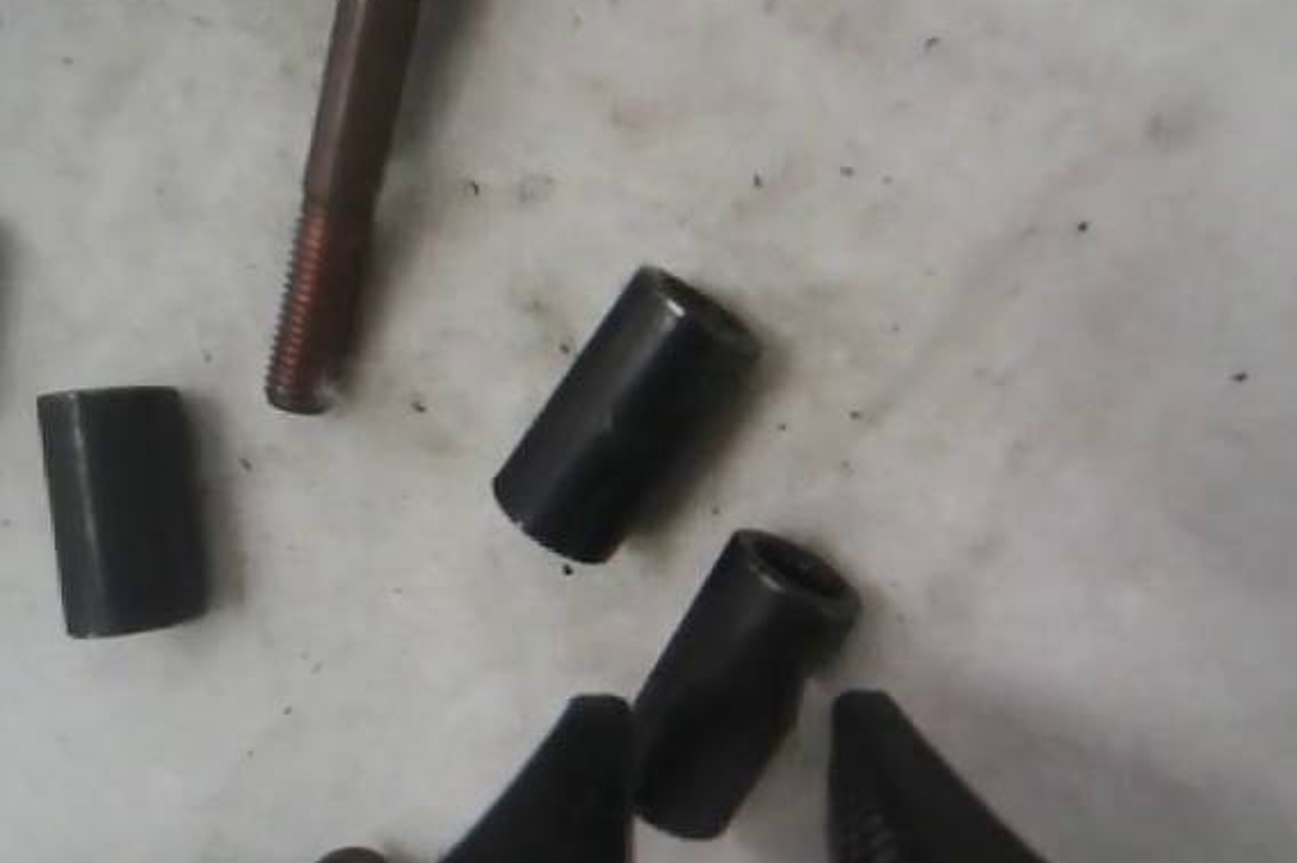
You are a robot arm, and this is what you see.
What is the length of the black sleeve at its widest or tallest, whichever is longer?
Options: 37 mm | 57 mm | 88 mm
37 mm
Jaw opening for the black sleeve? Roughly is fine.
17 mm
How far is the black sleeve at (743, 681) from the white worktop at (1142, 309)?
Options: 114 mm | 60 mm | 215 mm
60 mm
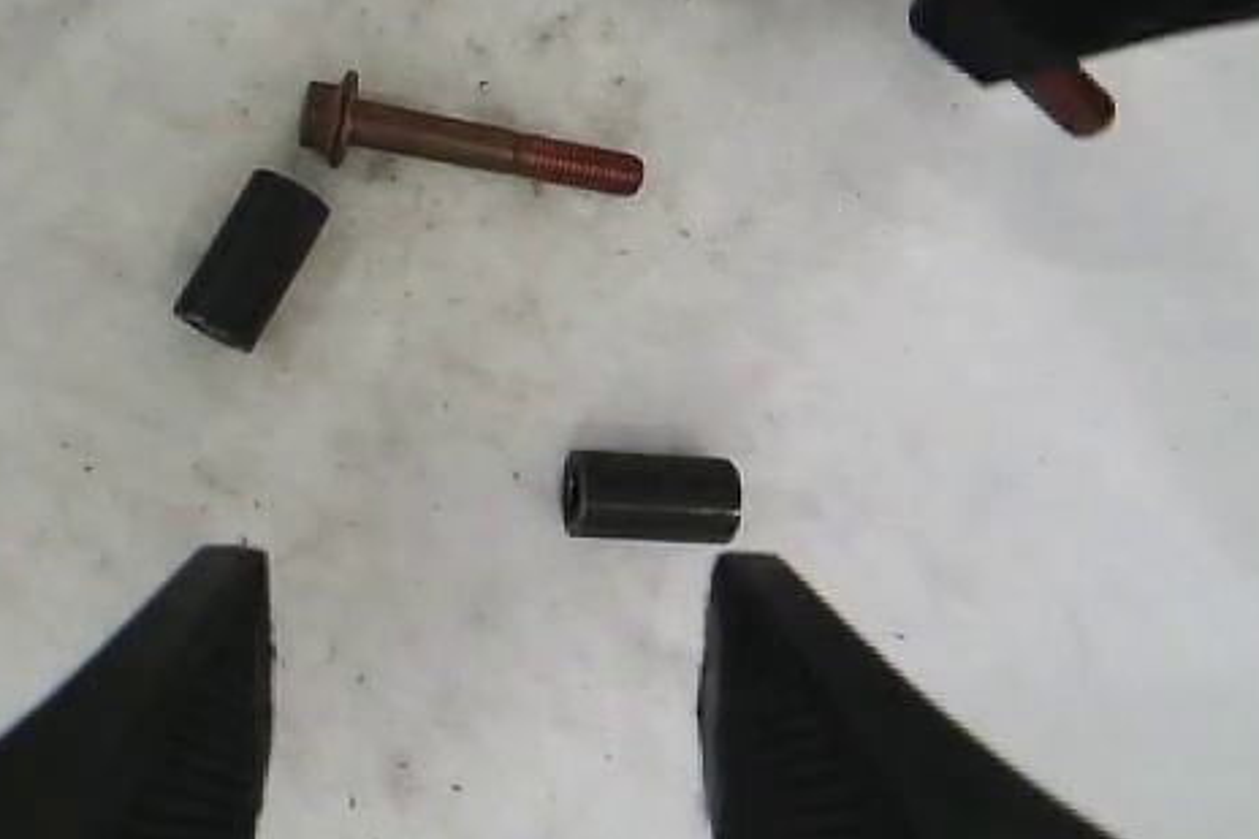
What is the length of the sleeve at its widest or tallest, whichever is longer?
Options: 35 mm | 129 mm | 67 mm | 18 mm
35 mm
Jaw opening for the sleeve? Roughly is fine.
17 mm
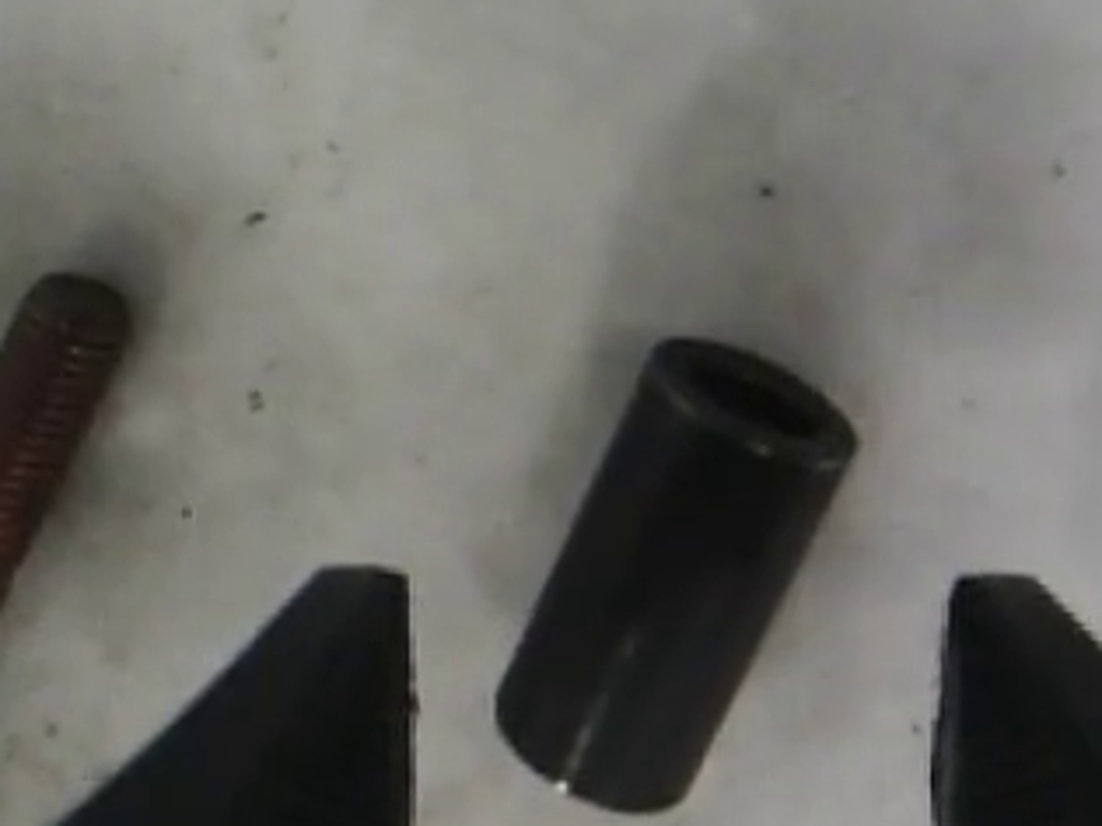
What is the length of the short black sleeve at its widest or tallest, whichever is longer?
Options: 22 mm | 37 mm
37 mm
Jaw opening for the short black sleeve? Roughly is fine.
17 mm
